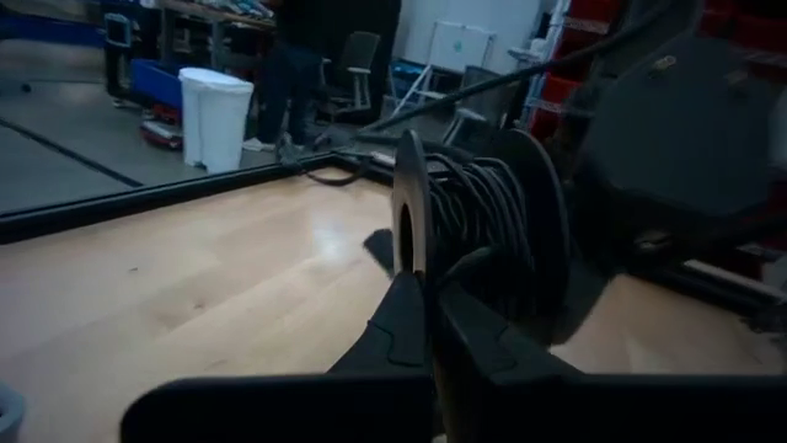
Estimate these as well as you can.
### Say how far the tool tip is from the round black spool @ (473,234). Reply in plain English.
Around 2.1 cm, I'd say.

